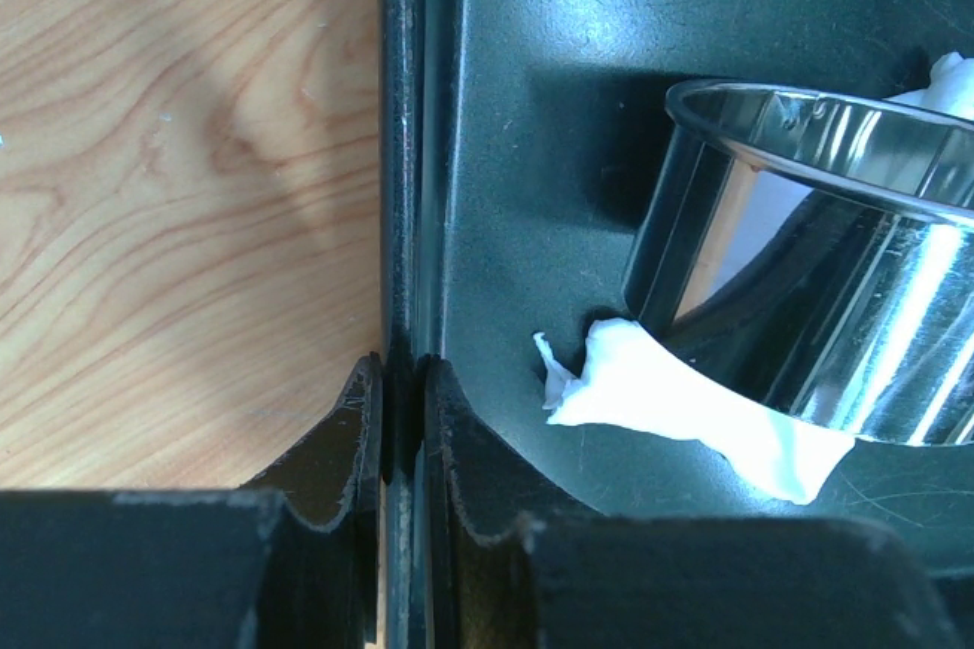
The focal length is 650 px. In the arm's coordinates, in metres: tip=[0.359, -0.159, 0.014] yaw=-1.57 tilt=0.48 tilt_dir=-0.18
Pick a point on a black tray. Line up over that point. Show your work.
Black tray: pixel (574, 20)
Going straight down, the gripper lands at: (406, 370)
Error right in the picture ≈ 0.030 m
Error up in the picture ≈ 0.076 m
Picture right, in the arm's axes = (cos(yaw), sin(yaw)) = (cos(-1.57), sin(-1.57)) = (0.001, -1.000)
Picture up, in the arm's axes = (-sin(yaw), cos(yaw)) = (1.000, 0.001)
Move = error right × picture right + error up × picture up = 0.030 × (0.001, -1.000) + 0.076 × (1.000, 0.001) = (0.076, -0.030) m
Goal = tip + move = (0.359, -0.159) + (0.076, -0.030) = (0.435, -0.189) m
Distance to move = √(0.076² + (-0.030)²) = 0.082 m
Lined up already (within 0.02 m)? 0.082 ≥ 0.02, so no
